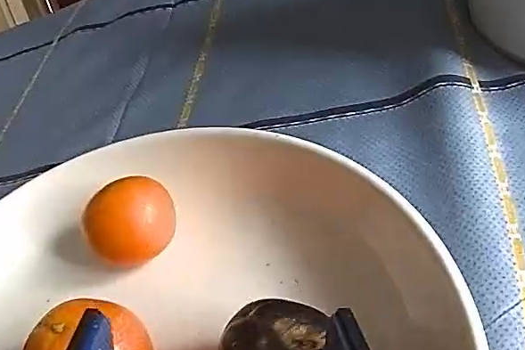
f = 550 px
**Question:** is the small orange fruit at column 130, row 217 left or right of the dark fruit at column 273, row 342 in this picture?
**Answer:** left

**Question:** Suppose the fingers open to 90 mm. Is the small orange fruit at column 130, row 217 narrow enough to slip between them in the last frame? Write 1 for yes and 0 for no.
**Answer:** 1

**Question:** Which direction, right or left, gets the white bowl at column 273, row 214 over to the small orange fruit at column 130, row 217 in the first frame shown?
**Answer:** left

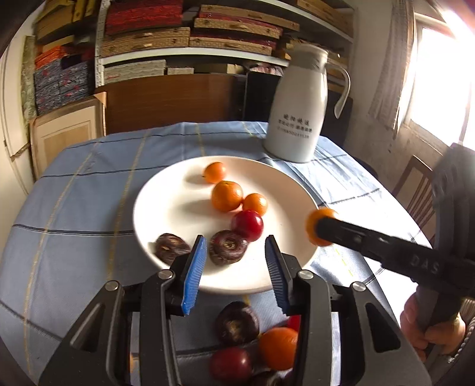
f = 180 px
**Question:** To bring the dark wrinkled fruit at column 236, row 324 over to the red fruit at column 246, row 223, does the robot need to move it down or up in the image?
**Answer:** up

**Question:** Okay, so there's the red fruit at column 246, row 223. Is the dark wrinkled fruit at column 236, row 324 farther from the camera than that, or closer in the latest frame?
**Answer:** closer

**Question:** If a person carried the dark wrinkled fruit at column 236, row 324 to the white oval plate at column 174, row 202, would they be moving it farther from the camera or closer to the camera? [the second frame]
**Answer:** farther

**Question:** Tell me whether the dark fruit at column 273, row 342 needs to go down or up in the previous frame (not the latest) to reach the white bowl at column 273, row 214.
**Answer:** up

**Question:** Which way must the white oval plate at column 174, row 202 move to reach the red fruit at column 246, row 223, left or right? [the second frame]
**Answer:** right

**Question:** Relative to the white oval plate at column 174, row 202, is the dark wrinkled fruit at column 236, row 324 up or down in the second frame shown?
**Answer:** down

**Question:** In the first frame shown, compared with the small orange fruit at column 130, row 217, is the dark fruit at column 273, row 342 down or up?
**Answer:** down

